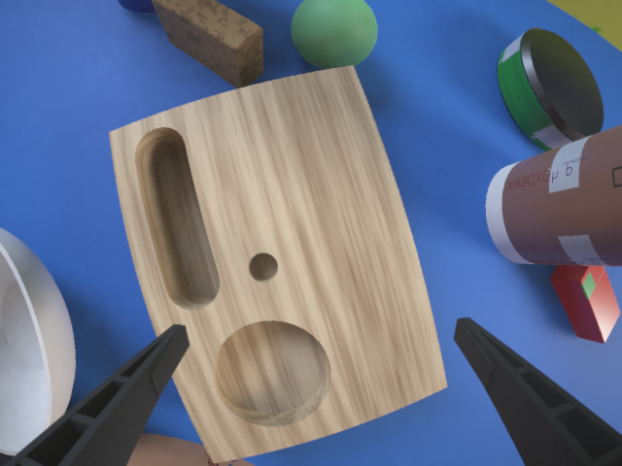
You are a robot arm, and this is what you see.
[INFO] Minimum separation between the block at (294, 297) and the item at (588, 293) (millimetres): 109
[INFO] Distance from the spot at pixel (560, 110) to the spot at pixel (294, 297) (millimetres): 179
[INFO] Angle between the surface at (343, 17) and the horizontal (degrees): 23
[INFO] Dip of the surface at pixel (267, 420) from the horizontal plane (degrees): 90
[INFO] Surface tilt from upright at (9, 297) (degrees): 89
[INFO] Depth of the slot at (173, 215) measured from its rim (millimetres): 29
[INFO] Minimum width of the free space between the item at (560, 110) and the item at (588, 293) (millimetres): 65
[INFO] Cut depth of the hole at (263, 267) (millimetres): 8
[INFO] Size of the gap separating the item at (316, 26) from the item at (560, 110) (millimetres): 91
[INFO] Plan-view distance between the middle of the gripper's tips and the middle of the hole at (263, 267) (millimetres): 24
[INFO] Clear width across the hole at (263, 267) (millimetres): 10
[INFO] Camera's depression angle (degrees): 82
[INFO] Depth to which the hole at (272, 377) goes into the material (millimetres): 12
